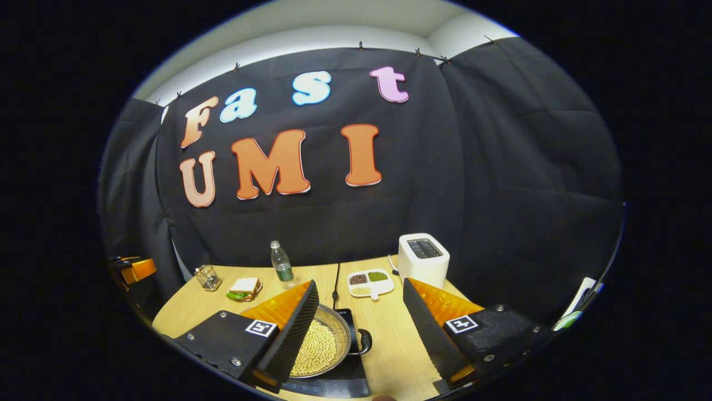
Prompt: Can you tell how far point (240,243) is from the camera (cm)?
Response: 76.5

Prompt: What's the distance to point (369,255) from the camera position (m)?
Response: 0.888

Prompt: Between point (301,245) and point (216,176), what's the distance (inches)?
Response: 23.4

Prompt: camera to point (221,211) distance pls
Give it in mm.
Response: 711

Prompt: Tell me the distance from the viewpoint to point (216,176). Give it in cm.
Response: 66.8

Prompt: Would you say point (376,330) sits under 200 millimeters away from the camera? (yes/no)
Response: no

